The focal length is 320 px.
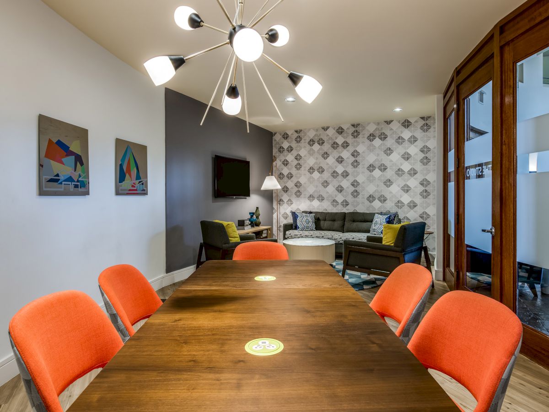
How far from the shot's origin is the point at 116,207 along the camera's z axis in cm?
332

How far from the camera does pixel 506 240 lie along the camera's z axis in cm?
247

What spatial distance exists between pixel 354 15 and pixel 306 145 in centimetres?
444

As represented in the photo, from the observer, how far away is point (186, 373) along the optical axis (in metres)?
0.80

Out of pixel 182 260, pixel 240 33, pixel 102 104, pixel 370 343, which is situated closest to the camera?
pixel 370 343

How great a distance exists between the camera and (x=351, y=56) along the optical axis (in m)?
3.28

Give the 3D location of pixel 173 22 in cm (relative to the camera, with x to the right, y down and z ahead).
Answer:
(-83, -150, 261)

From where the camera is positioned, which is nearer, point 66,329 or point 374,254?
point 66,329

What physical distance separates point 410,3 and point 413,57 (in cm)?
104

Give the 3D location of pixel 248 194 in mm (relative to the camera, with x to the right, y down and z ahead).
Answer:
(-500, -213, 6074)

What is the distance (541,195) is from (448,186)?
6.62 feet

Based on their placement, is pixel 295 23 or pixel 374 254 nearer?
pixel 295 23

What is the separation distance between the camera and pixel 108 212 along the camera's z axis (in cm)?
319

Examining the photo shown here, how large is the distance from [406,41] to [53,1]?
293 centimetres

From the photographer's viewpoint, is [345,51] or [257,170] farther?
[257,170]

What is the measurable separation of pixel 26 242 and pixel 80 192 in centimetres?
62

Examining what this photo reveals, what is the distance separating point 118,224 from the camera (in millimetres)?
3348

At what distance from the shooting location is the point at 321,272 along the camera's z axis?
190cm

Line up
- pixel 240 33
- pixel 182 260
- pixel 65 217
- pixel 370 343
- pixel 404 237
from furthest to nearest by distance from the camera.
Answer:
pixel 182 260, pixel 404 237, pixel 65 217, pixel 240 33, pixel 370 343

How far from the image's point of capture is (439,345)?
1105 mm

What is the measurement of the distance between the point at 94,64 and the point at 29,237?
1691mm

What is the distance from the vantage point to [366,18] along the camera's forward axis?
8.51ft

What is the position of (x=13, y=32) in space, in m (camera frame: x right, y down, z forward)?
(-1.75, -1.16, 2.14)
